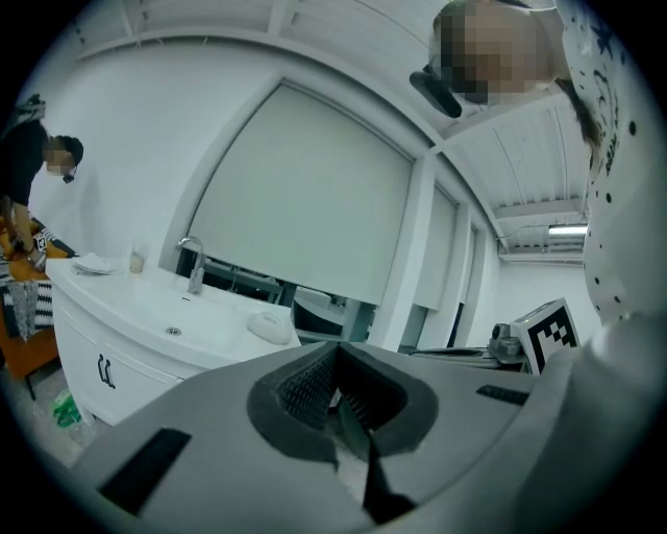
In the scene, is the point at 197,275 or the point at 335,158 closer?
the point at 197,275

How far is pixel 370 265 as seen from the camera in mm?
1001

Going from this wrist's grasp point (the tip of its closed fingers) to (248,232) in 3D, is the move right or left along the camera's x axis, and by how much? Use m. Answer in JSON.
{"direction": "left", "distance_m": 0.422}

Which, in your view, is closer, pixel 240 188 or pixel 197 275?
pixel 197 275

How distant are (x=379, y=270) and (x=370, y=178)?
2.009 feet

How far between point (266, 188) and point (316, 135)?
0.445 metres

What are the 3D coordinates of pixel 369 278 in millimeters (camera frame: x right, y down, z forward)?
(233, 91, 1011)

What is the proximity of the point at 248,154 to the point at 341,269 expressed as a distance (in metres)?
0.805

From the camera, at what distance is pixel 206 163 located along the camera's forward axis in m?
0.552

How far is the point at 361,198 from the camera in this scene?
920mm

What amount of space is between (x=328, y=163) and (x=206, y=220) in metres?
0.715

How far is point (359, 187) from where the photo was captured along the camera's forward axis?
90.7 cm

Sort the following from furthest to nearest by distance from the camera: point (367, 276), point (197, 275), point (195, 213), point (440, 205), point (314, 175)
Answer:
point (440, 205) > point (367, 276) > point (314, 175) > point (195, 213) > point (197, 275)

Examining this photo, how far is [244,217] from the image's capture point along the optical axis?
68.5 cm

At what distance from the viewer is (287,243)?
781 millimetres

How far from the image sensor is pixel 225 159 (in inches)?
23.76

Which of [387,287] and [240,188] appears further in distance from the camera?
[387,287]

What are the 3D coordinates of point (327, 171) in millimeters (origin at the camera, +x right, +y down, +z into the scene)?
(-35, -533, 817)

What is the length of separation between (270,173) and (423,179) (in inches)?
42.70

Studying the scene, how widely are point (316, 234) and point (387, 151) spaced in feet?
2.713

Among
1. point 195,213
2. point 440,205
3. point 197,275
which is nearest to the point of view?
point 197,275

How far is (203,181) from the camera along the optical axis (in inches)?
22.86

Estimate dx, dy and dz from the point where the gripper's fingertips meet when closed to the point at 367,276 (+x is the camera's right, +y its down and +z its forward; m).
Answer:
(0.209, 0.023, 0.890)

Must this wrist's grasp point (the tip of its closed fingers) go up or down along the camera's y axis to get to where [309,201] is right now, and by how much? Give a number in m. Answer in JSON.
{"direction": "up", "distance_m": 0.392}

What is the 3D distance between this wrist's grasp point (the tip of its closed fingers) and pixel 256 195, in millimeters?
805

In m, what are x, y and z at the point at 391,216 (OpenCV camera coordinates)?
(0.401, -0.340, 1.033)

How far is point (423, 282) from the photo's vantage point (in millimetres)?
1250
